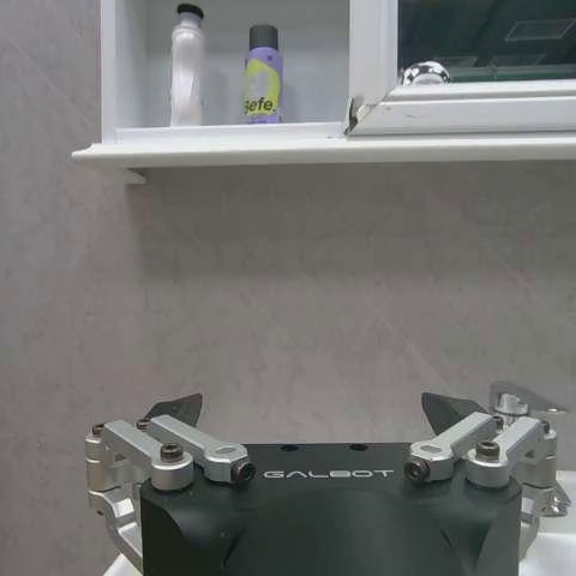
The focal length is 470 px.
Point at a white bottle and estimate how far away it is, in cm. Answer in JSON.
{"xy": [186, 35], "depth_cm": 53.7}
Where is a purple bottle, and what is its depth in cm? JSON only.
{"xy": [264, 59], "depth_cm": 53.4}
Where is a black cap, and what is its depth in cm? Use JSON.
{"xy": [264, 35], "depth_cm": 53.8}
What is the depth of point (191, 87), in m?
0.54
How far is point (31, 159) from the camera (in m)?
0.65
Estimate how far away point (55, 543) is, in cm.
66.9
